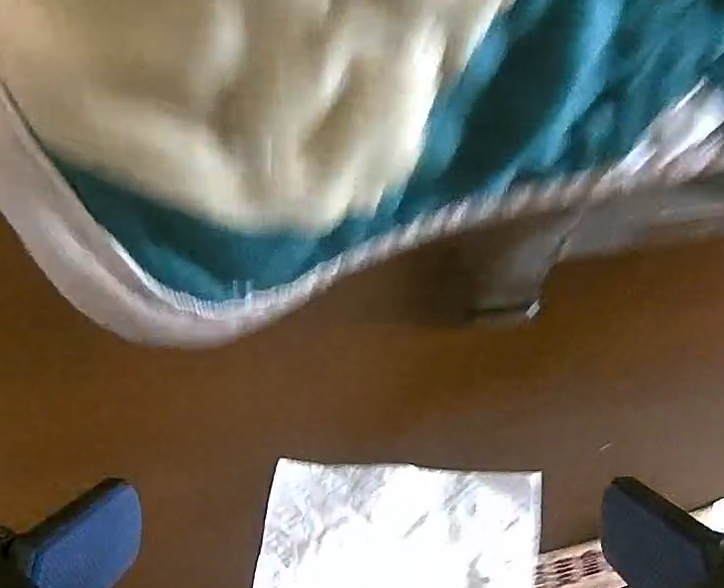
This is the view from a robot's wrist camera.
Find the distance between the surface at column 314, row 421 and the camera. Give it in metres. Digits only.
0.354
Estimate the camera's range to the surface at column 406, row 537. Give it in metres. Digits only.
0.330
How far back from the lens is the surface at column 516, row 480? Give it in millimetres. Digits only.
339
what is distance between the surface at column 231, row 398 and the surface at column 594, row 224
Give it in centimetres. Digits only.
19.1
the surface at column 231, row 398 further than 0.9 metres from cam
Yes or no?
No
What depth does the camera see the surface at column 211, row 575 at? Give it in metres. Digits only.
0.334
